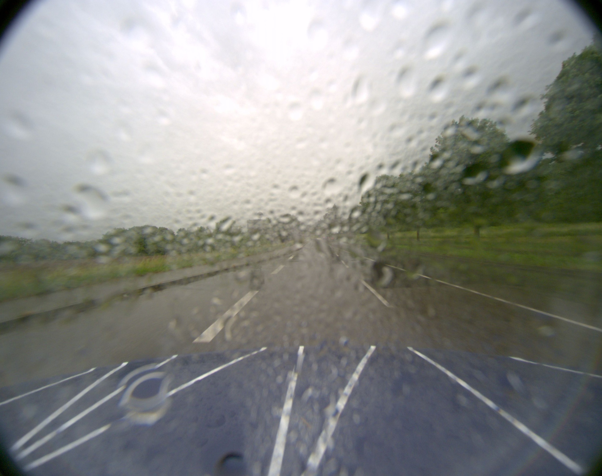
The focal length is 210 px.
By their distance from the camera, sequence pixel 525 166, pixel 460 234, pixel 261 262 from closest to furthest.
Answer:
pixel 261 262
pixel 525 166
pixel 460 234

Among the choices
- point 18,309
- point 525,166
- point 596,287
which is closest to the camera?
point 18,309

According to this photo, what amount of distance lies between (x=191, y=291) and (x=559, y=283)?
538 inches

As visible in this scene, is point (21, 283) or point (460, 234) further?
point (460, 234)

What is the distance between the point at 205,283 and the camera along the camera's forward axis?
908cm

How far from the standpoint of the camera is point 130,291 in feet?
21.5

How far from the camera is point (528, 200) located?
15454mm

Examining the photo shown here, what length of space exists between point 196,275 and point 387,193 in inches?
1279

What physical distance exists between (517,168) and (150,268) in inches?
953

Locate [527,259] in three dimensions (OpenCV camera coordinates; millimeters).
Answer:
(10207, 865, 9573)

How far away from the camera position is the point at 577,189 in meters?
45.4

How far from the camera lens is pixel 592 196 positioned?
43540 mm

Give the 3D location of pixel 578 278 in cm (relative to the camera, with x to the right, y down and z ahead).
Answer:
(955, 132, 730)

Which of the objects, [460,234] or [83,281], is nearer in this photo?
[83,281]

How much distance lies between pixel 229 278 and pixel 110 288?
13.1 ft

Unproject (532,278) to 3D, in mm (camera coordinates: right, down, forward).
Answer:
(9699, 1579, 8890)

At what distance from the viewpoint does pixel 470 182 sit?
17652mm

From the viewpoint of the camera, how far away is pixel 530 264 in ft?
29.8

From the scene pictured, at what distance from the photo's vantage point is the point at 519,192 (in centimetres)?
1612

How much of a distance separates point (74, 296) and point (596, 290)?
16.9m

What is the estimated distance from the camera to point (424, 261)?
53.2 feet

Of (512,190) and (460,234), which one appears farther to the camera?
(460,234)

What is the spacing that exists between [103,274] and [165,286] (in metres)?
2.77
